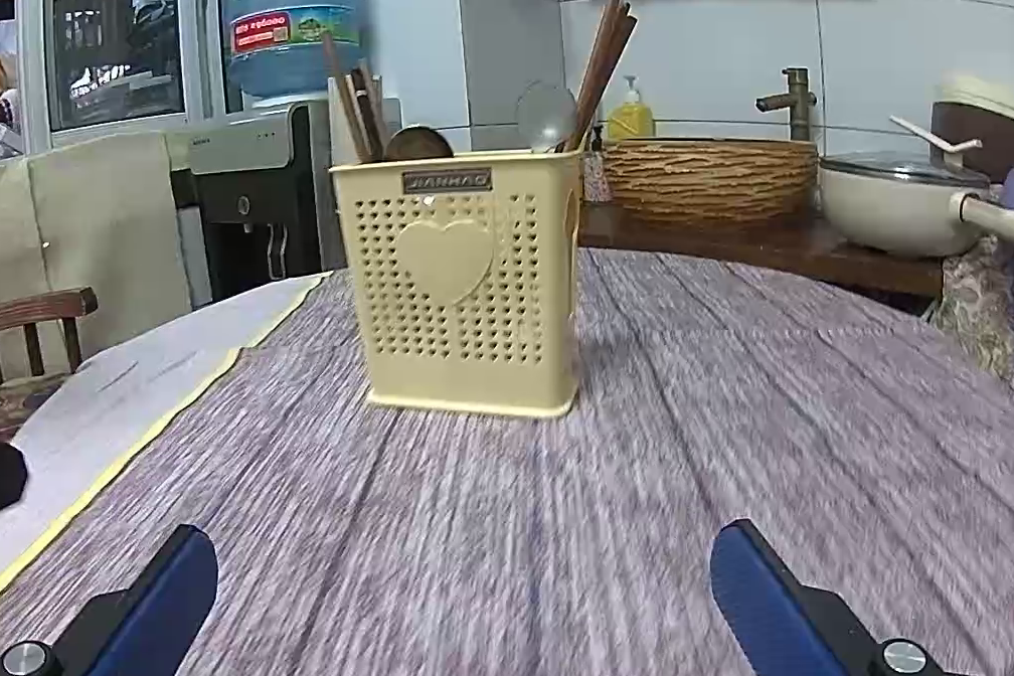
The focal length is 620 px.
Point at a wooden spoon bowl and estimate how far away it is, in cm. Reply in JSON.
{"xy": [416, 143], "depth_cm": 38.4}
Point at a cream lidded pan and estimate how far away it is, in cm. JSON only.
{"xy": [898, 201], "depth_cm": 64.7}
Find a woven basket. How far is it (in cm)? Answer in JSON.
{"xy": [707, 176], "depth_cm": 83.7}
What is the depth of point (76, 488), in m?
0.312
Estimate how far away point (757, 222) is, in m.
0.866
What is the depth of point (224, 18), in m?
1.131
